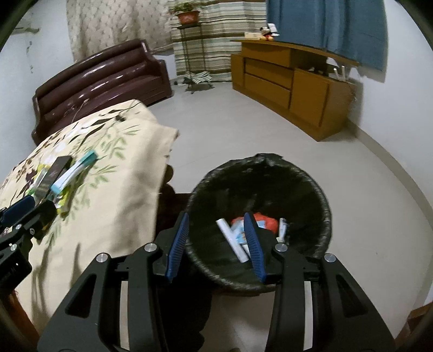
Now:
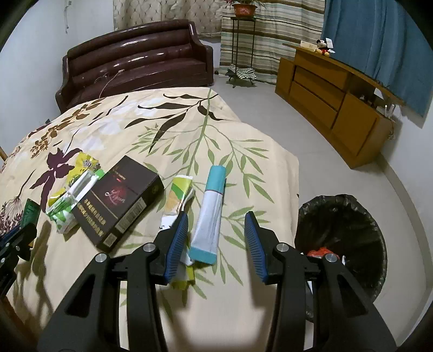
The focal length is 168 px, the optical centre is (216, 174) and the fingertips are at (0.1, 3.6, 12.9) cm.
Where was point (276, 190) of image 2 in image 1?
[131, 152]
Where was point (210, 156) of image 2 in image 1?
[102, 145]
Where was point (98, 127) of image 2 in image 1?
[54, 148]
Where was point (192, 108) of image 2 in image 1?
[112, 119]
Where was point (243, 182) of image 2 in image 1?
[111, 152]
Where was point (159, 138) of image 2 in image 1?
[82, 144]
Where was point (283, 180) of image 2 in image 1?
[142, 145]
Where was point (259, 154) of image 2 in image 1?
[131, 134]
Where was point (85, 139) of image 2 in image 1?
[46, 157]
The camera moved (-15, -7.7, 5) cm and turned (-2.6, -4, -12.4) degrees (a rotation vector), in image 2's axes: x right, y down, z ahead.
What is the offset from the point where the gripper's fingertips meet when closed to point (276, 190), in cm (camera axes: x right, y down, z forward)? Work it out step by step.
Same point in image 1: (131, 152)
Lens distortion: too large to triangulate
Depth by eye ~ 15.9 cm
Right of the camera ~ 5.9 cm
Down from the camera ~ 1.6 cm
Offset = (right, down, depth) - fingertips = (5.9, 1.6, 15.9) - (0.1, 3.6, 12.9) = (5.8, -2.0, 3.0) cm
Would the fingertips close on that exact spot? no
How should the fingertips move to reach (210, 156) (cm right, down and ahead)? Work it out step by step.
Same point in image 1: (102, 145)
Lens distortion: too large to triangulate
Depth by eye ~ 18.8 cm
Right of the camera = (x - centre x) * depth / focal length = (210 - 216) * 18.8 / 168 = -0.7 cm
Down from the camera = (y - centre y) * depth / focal length = (156 - 174) * 18.8 / 168 = -2.0 cm
Offset = (right, down, depth) - fingertips = (-0.7, -2.0, 18.8) - (0.1, 3.6, 12.9) = (-0.8, -5.6, 5.9) cm
Would the fingertips close on that exact spot? no
